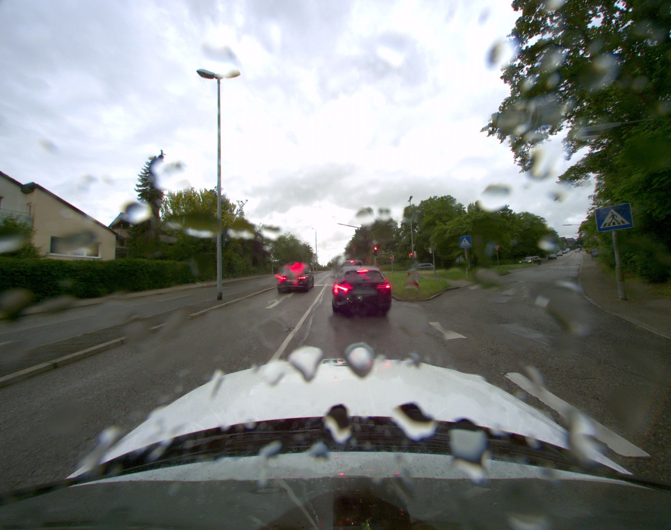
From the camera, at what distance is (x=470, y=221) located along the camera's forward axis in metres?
20.7

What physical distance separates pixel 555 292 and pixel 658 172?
216 inches

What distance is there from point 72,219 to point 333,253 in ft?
88.2

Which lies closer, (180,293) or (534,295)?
(534,295)

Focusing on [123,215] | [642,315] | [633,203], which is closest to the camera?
[642,315]

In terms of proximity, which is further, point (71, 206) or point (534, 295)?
point (71, 206)

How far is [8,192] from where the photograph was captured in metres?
19.2

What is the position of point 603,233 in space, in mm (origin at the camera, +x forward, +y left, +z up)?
(9961, -10433, 1171)

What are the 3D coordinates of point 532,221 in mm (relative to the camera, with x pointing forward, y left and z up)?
(57063, -43776, 9523)

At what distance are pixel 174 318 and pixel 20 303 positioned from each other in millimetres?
10459

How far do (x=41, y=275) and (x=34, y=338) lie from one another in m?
9.87

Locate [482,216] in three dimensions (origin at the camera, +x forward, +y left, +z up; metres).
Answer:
(20.66, -11.69, 3.82)

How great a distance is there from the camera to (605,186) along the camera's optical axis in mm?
10754

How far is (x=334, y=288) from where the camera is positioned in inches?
291

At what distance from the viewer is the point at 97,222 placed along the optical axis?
75.4 ft

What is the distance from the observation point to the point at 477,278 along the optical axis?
17.8 m

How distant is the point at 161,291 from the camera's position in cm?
1771

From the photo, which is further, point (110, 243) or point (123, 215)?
point (123, 215)

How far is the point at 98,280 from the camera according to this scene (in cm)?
1487

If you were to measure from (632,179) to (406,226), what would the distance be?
48.7 metres

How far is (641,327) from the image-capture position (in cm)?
534

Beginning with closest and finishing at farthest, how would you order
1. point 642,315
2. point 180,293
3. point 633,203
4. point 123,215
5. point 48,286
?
point 642,315 → point 633,203 → point 48,286 → point 180,293 → point 123,215

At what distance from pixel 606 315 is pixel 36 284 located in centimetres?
2206
